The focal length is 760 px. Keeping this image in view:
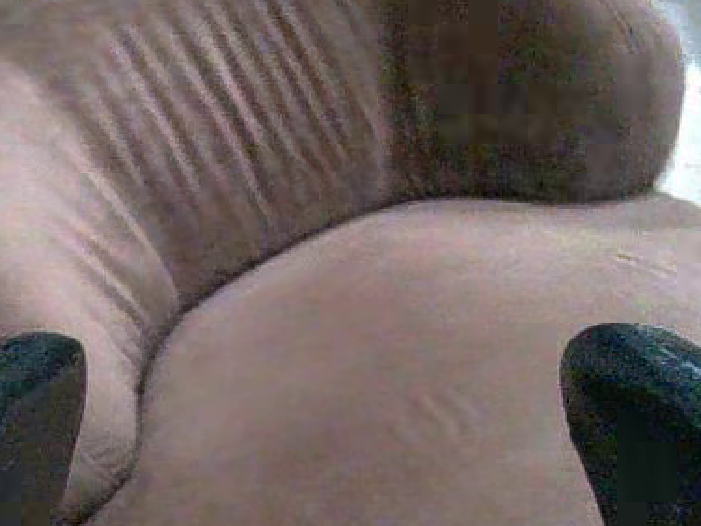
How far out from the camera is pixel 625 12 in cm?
81.8

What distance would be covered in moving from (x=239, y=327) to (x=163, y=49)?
30.4cm

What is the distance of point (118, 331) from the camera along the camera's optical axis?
0.691 m

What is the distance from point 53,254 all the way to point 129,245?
113 millimetres

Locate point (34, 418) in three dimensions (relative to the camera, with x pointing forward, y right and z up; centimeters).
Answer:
(7.9, -3.4, -1.7)

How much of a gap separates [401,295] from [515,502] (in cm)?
25.8

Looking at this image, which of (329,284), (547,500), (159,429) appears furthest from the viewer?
(329,284)

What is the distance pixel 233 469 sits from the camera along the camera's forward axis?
61.7 centimetres

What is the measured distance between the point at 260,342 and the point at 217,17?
0.359 metres

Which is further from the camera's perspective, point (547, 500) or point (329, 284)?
point (329, 284)

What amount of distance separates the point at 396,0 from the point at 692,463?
0.861m

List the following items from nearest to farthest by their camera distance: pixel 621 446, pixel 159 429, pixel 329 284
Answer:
1. pixel 621 446
2. pixel 159 429
3. pixel 329 284

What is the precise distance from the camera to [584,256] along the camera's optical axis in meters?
0.782

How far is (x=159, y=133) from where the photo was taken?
77.8 cm

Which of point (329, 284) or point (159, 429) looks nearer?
point (159, 429)

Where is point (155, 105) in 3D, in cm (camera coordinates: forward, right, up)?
(77.8, -20.3, 16.4)

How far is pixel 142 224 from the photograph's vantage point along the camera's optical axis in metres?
0.762

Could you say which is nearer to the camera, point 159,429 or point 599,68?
point 159,429

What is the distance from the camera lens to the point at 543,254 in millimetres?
794

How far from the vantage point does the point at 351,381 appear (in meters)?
0.667

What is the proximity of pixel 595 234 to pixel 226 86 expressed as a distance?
42.0cm

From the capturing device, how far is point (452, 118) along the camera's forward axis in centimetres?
89.9

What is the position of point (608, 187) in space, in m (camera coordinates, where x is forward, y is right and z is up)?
(0.882, 0.284, 0.083)
